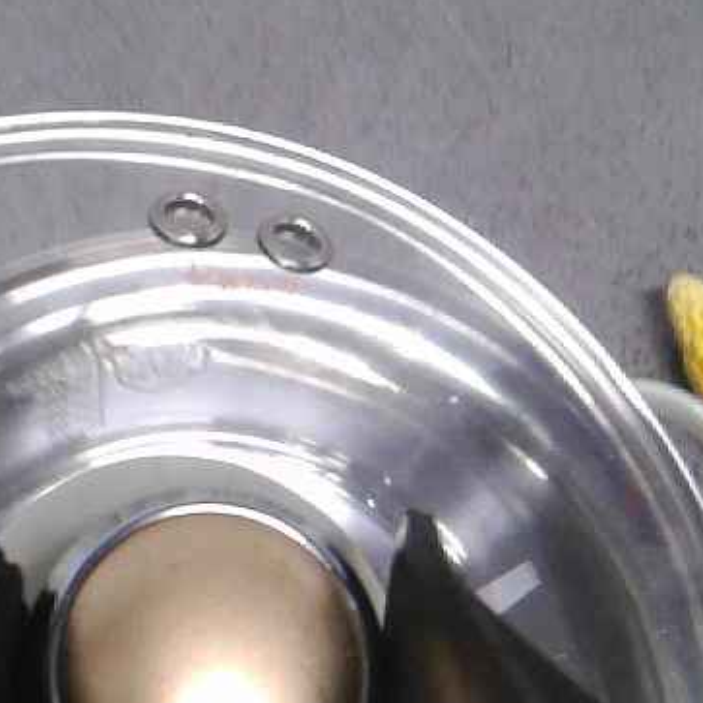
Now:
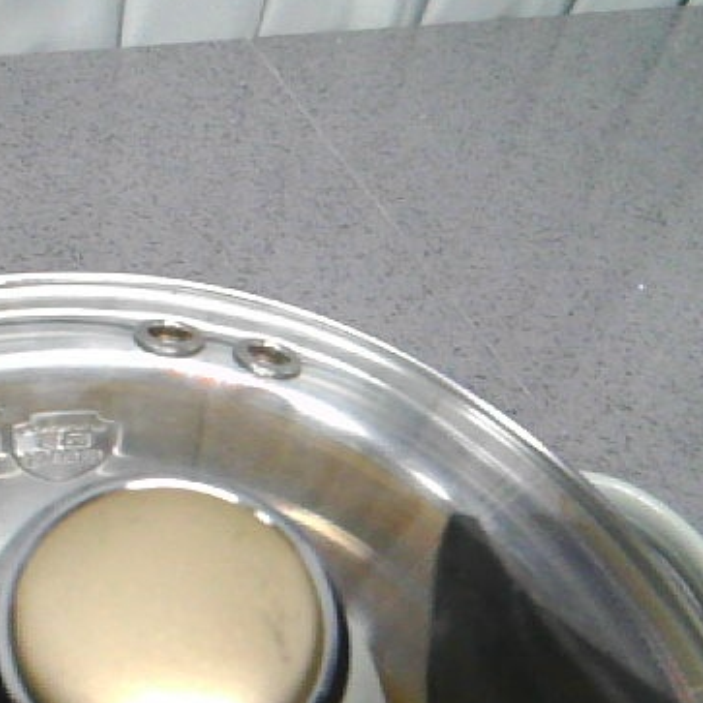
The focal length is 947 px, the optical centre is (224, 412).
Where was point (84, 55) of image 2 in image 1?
out of view
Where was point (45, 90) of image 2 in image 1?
out of view
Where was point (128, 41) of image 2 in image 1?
out of view
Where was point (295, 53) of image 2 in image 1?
out of view
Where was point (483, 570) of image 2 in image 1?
on the gripper
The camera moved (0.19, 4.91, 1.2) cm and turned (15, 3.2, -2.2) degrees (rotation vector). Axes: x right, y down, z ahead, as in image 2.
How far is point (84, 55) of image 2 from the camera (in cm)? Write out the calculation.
In image 1: out of view, so can't triangulate
Depth by eye ≈ 55.8 cm
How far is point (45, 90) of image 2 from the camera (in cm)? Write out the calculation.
In image 1: out of view, so can't triangulate
Depth by eye ≈ 52.9 cm
